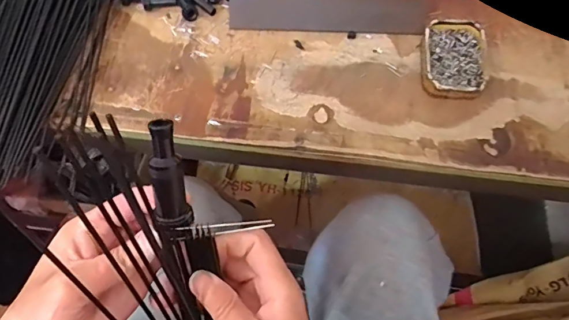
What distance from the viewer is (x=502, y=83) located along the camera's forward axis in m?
0.42

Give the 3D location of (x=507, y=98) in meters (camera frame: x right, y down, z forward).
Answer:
(0.225, -0.062, 0.416)

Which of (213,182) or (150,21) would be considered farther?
(213,182)

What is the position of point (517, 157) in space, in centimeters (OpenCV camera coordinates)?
(21.9, -0.2, 38.7)

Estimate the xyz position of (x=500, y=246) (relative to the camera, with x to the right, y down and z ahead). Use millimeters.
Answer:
(567, 228, 1081)

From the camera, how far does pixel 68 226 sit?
26.5 cm

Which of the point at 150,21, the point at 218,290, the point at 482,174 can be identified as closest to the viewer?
the point at 218,290

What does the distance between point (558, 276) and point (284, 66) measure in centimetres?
70.6

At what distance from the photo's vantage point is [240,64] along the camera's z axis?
1.483ft

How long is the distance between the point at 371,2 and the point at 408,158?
0.19 m

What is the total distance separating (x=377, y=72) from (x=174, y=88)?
218mm

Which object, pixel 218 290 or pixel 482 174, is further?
pixel 482 174

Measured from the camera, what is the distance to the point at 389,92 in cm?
43.0

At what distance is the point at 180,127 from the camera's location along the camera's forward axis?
16.58 inches

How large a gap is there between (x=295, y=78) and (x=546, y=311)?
0.67 meters

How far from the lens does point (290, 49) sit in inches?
18.03

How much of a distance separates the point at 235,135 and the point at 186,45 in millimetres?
132

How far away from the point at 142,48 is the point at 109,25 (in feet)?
0.18

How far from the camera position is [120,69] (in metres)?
0.46

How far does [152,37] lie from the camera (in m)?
0.47

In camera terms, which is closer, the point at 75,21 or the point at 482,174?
the point at 482,174

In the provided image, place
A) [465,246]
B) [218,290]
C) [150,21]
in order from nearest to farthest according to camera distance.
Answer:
1. [218,290]
2. [150,21]
3. [465,246]

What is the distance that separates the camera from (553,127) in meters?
0.40
